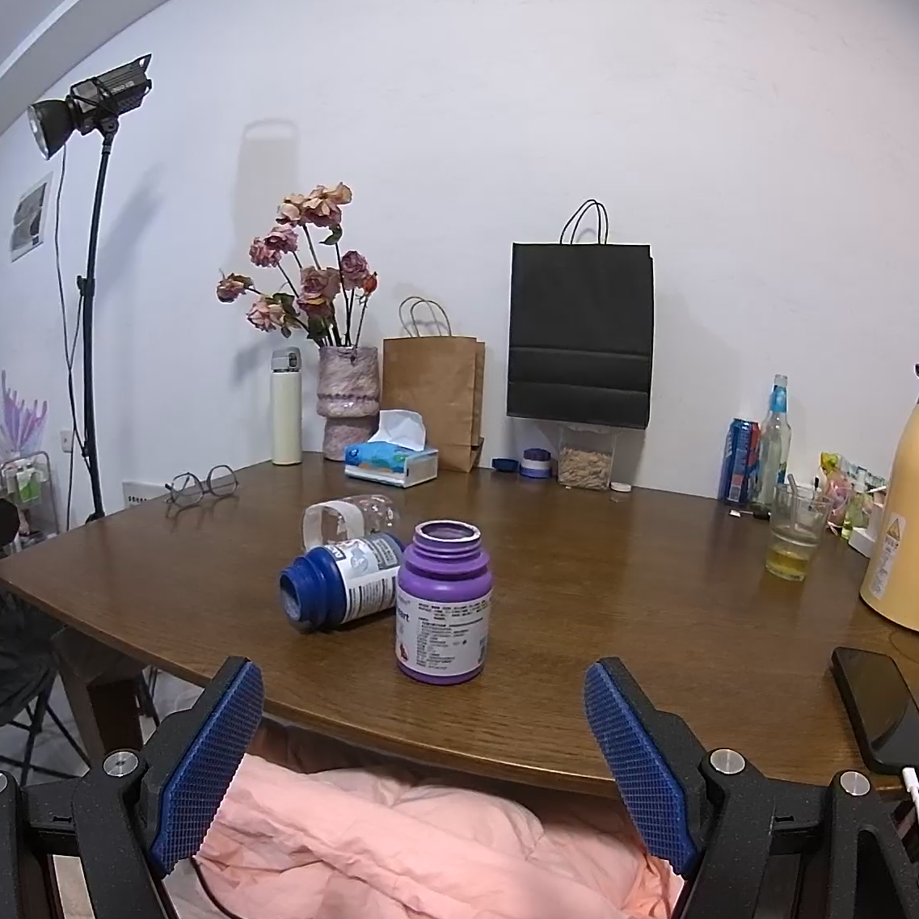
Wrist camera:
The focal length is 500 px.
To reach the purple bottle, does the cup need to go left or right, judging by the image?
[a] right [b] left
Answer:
[b]
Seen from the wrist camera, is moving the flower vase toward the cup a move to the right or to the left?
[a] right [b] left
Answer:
[a]
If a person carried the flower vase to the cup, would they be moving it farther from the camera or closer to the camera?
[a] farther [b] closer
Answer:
[b]
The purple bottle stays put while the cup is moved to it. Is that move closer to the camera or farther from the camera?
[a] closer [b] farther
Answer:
[a]
